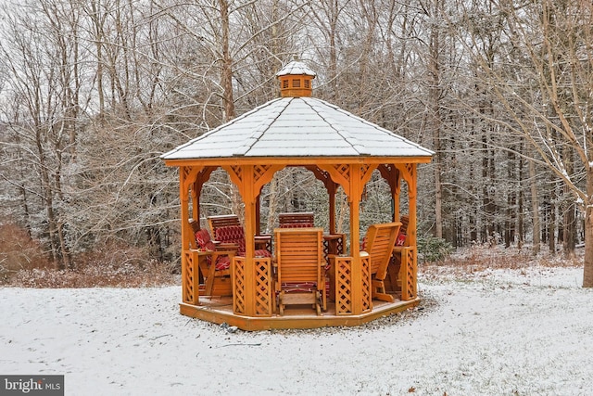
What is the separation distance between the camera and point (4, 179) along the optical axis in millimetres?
20797

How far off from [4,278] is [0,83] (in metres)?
7.37

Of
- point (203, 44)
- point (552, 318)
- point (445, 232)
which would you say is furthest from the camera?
point (445, 232)

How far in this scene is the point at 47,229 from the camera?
70.8 ft

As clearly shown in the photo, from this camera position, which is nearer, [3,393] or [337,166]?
[3,393]

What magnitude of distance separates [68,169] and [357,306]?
12.8m

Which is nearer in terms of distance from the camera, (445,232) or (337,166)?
(337,166)

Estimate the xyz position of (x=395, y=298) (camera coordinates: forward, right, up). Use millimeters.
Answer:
(8648, 1537, -1559)

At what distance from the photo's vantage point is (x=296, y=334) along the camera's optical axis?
7152mm

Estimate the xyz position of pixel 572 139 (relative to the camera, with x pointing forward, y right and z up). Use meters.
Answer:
(9.41, 4.67, 0.99)

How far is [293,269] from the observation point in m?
7.42

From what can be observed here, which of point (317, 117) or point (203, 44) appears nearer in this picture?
point (317, 117)

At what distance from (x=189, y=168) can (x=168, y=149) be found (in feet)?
26.5

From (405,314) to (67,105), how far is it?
1639cm

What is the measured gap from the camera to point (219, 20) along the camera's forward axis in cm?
1281

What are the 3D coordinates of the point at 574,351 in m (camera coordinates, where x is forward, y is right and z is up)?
(5.76, 2.88, -1.60)

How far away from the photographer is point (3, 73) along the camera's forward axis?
1956 cm

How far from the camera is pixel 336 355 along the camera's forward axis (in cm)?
625

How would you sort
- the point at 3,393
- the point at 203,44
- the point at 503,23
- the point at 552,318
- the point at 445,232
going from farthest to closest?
the point at 445,232
the point at 503,23
the point at 203,44
the point at 552,318
the point at 3,393

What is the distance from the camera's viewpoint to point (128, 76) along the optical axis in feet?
59.3

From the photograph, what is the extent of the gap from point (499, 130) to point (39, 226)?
18031 mm

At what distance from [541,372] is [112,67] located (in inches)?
498

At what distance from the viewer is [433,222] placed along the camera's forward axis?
23.4 meters
